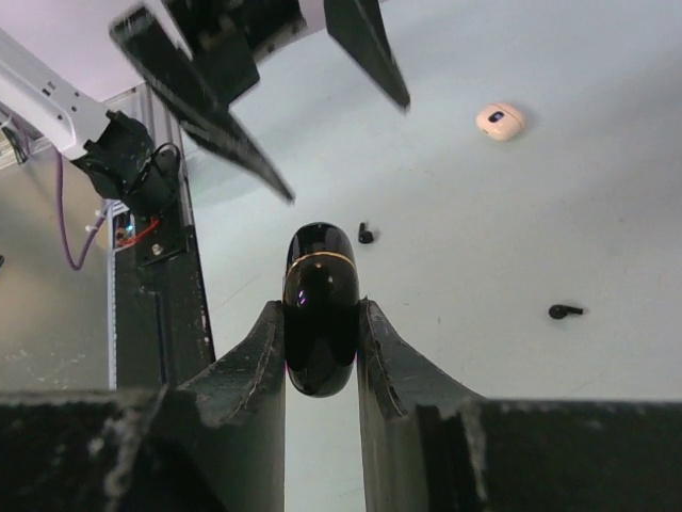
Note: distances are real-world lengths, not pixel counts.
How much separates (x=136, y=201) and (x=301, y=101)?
0.278m

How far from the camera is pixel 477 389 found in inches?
16.77

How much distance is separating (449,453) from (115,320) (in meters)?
0.608

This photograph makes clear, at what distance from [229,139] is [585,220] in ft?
1.294

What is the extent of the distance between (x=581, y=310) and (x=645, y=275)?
0.072m

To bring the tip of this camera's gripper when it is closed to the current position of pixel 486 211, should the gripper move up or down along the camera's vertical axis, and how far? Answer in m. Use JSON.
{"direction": "up", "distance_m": 0.067}

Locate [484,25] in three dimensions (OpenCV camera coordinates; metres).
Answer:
(0.208, -0.335, 0.669)

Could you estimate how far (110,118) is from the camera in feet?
1.732

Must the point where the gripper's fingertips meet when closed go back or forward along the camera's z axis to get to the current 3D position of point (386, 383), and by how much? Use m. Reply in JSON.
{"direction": "back", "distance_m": 0.067}

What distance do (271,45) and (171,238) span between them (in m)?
0.381

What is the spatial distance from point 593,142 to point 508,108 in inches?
4.00

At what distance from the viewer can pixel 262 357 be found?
0.094m

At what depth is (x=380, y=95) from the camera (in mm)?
652

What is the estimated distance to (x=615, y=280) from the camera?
44.5 centimetres

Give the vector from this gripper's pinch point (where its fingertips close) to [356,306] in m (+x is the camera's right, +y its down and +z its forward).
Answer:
(0.009, -0.003, -0.017)

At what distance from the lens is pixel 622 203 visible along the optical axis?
48.1 centimetres

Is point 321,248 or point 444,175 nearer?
point 321,248

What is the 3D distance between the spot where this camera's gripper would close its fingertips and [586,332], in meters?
0.366

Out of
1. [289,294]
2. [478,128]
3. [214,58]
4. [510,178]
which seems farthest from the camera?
[478,128]

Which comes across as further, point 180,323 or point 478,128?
point 478,128

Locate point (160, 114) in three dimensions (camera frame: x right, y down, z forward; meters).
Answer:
(-0.303, -0.237, 0.759)

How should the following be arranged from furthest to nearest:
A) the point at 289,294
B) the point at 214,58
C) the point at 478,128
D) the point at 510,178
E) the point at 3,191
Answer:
the point at 3,191 > the point at 478,128 > the point at 510,178 > the point at 214,58 > the point at 289,294

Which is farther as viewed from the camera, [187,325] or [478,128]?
[478,128]

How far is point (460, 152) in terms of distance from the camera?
0.566 metres

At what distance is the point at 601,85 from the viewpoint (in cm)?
56.4

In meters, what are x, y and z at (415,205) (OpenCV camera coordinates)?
(0.087, -0.060, 0.544)

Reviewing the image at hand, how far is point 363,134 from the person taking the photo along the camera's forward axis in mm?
620
